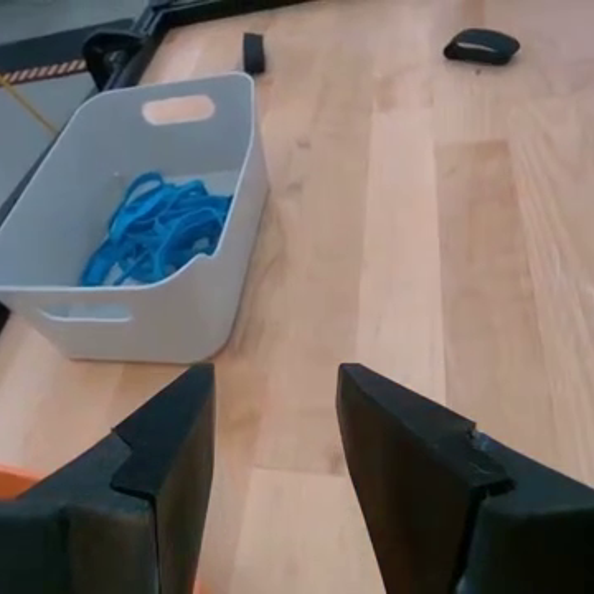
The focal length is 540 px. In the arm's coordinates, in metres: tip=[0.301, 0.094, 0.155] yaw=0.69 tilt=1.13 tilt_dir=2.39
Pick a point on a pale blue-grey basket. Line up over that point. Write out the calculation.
Pale blue-grey basket: at (146, 322)
Spot straight below the gripper: below the image
Offset right in the image ≈ -0.088 m
Offset up in the image ≈ 0.128 m
Image right, in the arm's axes = (cos(yaw), sin(yaw)) = (cos(0.69), sin(0.69)) = (0.771, 0.637)
Image up, in the arm's axes = (-sin(yaw), cos(yaw)) = (-0.637, 0.771)
Move = offset right × image right + offset up × image up = -0.088 × (0.771, 0.637) + 0.128 × (-0.637, 0.771) = (-0.149, 0.043) m
New position = tip + move = (0.301, 0.094) + (-0.149, 0.043) = (0.152, 0.137) m
Distance to move = √((-0.149)² + 0.043²) = 0.155 m
Already lined up (within 0.02 m)? 0.155 ≥ 0.02, so no
